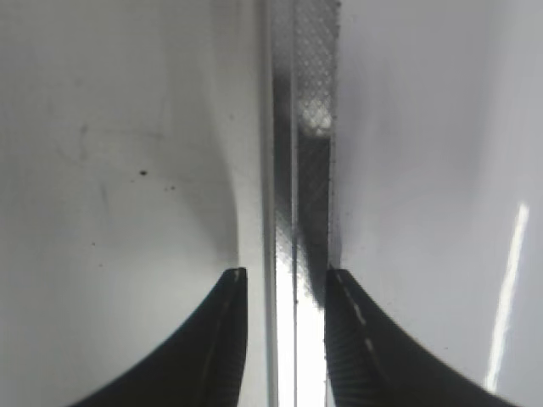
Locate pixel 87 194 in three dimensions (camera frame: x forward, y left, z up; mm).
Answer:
(126, 55, -1)

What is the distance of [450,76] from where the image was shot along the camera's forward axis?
0.388 ft

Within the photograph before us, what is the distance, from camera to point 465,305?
0.487 ft

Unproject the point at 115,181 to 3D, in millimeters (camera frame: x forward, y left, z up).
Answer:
(125, 46, 2)

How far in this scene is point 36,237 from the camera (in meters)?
0.129

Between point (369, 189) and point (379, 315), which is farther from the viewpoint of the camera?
point (369, 189)

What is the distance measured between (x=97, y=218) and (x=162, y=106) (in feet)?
0.134

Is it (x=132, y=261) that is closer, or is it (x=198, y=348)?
(x=198, y=348)

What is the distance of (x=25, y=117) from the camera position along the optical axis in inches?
4.55

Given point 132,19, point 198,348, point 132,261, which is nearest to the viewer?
point 198,348

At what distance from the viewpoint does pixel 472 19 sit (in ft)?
0.371

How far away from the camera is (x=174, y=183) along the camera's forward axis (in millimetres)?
126

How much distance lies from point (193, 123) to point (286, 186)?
33 mm

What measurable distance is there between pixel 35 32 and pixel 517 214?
0.495 ft

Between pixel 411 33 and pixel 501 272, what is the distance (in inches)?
3.43

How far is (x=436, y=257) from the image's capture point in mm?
140

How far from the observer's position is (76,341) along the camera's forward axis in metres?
0.145

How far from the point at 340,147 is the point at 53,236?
0.092 meters

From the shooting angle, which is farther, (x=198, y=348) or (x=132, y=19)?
(x=132, y=19)

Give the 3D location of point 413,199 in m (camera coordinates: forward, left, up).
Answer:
(0.132, -0.045, -0.003)

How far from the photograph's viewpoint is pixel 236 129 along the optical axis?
121mm

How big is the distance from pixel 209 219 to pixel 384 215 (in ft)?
0.182

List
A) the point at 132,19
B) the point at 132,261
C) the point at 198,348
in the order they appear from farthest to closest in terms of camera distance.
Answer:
the point at 132,261 → the point at 132,19 → the point at 198,348
